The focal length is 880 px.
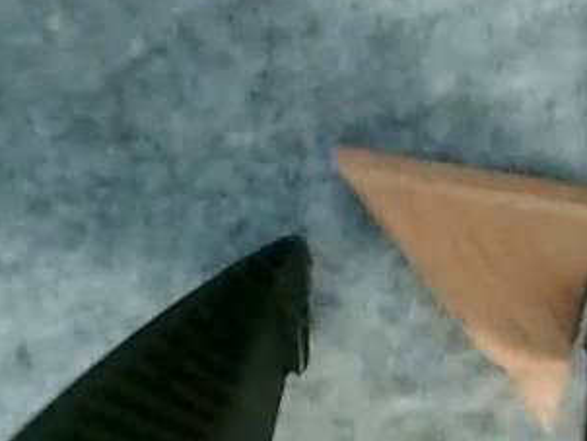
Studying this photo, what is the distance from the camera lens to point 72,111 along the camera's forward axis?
0.115 m

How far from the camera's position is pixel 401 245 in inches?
4.55

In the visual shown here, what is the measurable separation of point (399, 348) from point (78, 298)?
0.153ft

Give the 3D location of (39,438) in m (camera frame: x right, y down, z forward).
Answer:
(-0.025, 0.021, 0.091)

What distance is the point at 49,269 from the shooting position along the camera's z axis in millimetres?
128

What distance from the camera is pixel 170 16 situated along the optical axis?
0.352 feet

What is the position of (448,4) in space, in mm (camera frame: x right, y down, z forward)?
(19, -26, 104)

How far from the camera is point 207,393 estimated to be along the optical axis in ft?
0.332

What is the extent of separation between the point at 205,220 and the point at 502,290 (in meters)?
0.041

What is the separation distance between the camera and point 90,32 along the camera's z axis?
0.109m

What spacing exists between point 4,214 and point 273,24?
0.154 ft

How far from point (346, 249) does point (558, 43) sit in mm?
40

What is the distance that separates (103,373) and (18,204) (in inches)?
1.35

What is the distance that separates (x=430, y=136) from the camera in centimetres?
11.2

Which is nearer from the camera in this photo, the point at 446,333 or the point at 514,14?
the point at 514,14

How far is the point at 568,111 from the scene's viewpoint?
10.9 cm

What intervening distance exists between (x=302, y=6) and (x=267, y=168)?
0.023 meters

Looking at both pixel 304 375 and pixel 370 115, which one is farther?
pixel 304 375

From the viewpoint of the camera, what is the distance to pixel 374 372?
0.431ft

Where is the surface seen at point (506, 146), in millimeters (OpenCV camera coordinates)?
(28, -9, 112)

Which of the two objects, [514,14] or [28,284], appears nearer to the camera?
[514,14]
